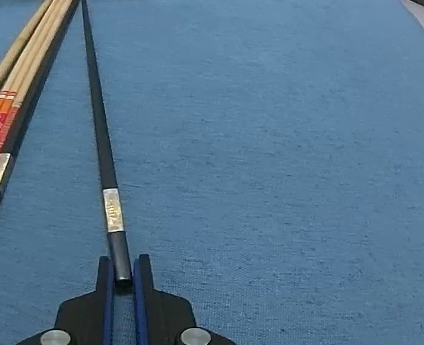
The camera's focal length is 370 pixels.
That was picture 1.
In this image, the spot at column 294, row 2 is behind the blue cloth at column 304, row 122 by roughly 9.8 centimetres.
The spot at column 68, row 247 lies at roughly 12.9 centimetres from the camera.
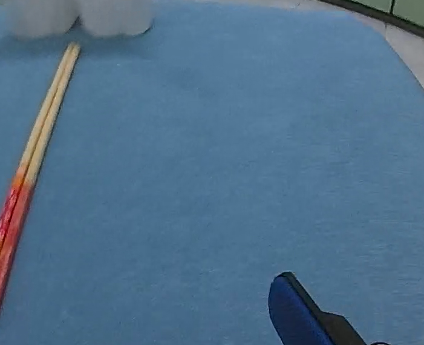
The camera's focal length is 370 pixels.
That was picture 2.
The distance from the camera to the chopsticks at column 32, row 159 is 19.3 centimetres.
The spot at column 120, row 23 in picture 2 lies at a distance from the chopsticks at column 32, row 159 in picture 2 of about 16.8 centimetres.
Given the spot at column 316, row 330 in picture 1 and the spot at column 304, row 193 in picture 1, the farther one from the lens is the spot at column 304, row 193 in picture 1.
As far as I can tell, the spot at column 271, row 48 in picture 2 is 31.6 centimetres from the camera.
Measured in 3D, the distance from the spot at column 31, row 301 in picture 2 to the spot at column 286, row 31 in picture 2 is 32.2 centimetres.
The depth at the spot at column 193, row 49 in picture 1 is 22.1 centimetres.
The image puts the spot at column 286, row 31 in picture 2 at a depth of 34.6 centimetres.
